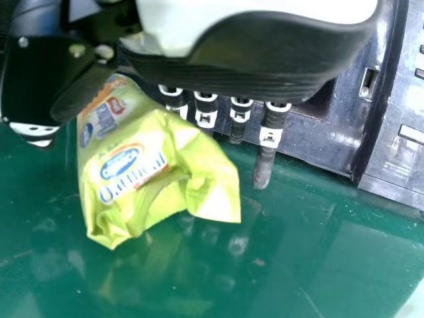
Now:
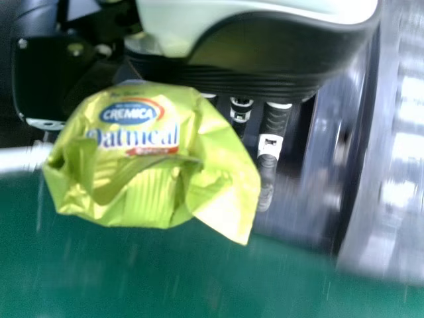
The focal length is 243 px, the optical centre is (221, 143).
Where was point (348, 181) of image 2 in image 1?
[369, 123]
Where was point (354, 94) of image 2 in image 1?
[380, 44]
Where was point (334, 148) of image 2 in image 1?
[358, 91]
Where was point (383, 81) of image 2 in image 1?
[408, 38]
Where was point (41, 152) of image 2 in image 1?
hidden
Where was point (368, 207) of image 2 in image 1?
[386, 147]
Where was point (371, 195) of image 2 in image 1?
[390, 137]
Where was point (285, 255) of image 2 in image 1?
[311, 184]
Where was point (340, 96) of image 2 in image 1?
[368, 45]
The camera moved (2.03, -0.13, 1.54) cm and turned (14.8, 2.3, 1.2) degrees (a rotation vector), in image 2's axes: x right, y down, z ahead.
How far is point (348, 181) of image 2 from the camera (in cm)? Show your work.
Match in image 1: (369, 123)
Lens distortion: too large to triangulate
Depth by eye ~ 16.3 cm
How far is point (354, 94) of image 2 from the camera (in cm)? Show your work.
Match in image 1: (380, 44)
Lens distortion: too large to triangulate
Depth by eye ~ 16.6 cm
